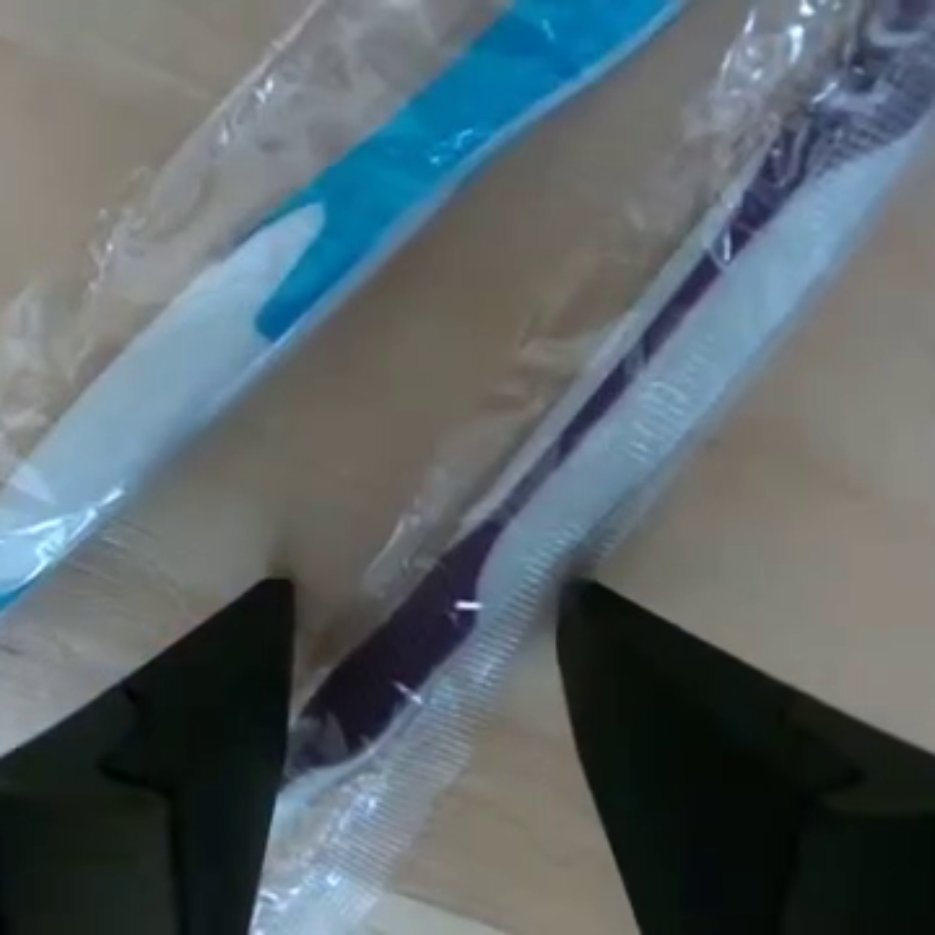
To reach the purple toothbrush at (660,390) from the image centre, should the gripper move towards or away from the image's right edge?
Towards.
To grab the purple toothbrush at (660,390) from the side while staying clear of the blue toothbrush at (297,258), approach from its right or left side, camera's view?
Right.
